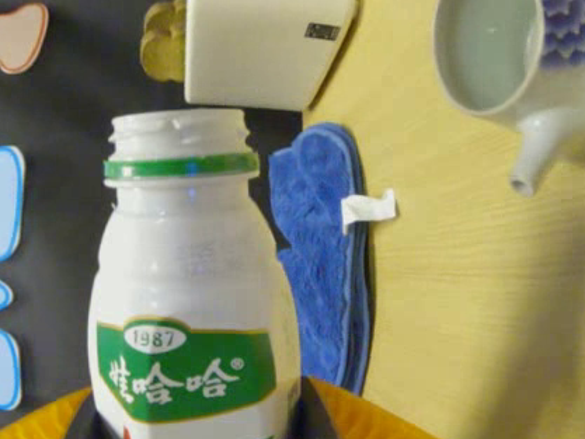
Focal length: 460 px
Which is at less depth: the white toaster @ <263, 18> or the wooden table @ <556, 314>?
wooden table
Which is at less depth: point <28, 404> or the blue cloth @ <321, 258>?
blue cloth @ <321, 258>
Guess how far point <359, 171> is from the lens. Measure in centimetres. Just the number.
41.2
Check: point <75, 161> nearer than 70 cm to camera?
Yes
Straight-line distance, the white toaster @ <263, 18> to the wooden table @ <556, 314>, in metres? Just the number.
0.356
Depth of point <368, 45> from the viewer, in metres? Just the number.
0.393
